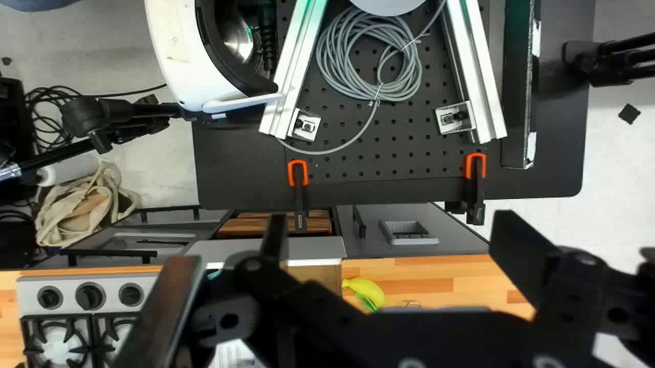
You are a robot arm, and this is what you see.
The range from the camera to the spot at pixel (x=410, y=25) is forty-nine centimetres.
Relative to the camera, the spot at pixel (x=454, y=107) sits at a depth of fifty-one centimetres.
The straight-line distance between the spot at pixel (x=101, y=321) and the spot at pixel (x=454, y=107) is seventy-nine centimetres.
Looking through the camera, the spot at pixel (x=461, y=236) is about eighty-eight centimetres away.
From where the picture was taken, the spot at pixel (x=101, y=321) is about seventy-seven centimetres away.
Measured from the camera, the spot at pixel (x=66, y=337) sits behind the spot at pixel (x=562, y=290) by sixty-seven centimetres.
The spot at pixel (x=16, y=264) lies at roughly one hundred twenty centimetres from the camera.
